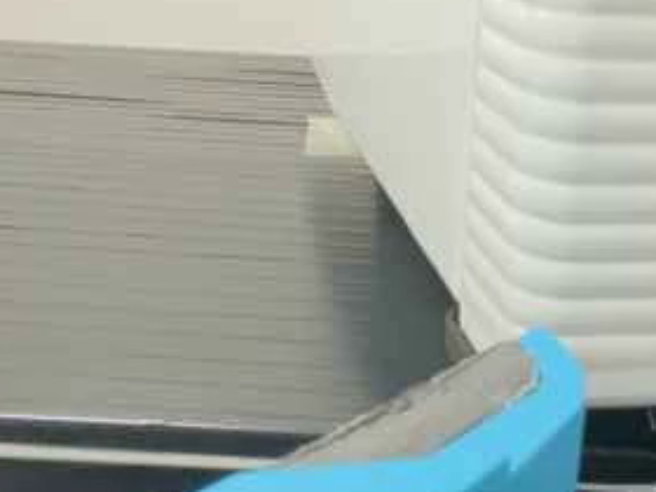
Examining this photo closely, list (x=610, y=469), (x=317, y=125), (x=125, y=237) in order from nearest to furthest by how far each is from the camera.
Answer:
(x=610, y=469) → (x=125, y=237) → (x=317, y=125)

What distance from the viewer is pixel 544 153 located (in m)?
0.19

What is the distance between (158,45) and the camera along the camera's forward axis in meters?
0.90

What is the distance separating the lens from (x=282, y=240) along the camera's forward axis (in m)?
0.43

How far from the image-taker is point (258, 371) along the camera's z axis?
1.043 ft

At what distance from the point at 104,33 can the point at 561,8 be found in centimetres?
76.8

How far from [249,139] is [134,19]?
35.3cm

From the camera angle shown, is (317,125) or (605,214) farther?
(317,125)

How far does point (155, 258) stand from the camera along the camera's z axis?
1.335 ft

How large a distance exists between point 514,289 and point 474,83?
0.152ft

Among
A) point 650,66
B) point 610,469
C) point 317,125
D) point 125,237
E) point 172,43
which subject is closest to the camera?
point 650,66

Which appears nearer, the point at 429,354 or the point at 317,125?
the point at 429,354

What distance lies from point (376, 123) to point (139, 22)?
1.892 feet

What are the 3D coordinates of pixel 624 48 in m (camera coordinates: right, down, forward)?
(0.052, -0.035, 0.181)

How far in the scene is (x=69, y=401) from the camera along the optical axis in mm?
300

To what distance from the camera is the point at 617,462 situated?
276 millimetres

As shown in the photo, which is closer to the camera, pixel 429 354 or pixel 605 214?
pixel 605 214

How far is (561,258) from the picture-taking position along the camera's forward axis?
0.20m

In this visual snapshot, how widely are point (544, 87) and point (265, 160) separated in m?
0.37

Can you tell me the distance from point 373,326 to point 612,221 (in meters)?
0.16

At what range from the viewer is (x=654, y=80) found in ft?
0.60

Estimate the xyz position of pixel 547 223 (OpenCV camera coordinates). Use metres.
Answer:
(0.041, -0.004, 0.194)

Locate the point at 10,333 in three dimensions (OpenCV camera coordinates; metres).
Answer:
(-0.099, 0.027, 0.342)
